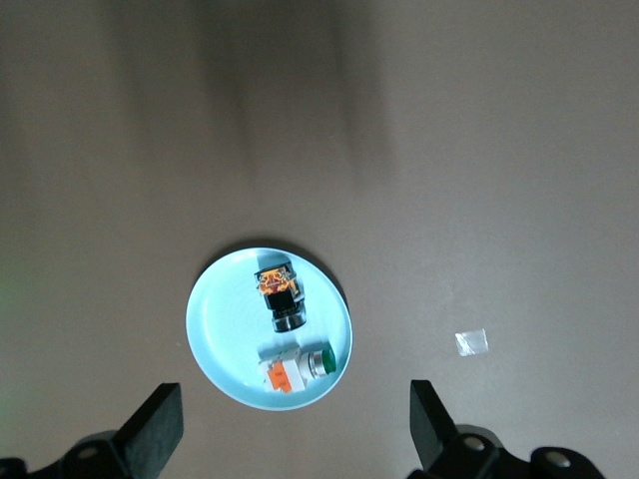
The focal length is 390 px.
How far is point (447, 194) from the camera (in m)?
0.37
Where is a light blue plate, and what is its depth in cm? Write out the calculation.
Location: (230, 328)
Opposite edges: (187, 329), (350, 329)
Apparent size = 350 - 187 = 163 px
Physical size ≈ 18.2 cm
Depth = focal length · physical size / apparent size = 390 · 18.2 / 163 = 43.5 cm
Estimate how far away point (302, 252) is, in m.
0.41
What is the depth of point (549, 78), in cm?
33.4
